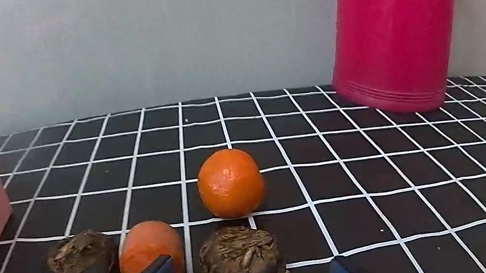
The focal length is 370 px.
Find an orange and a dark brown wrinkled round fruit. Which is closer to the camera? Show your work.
Orange: at (232, 187), depth ≈ 20.5 cm
Dark brown wrinkled round fruit: at (243, 266), depth ≈ 15.8 cm
Compare the depths: 15.8 < 20.5
Closer: dark brown wrinkled round fruit
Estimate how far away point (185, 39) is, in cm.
39.4
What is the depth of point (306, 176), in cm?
26.2
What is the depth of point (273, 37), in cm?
41.4
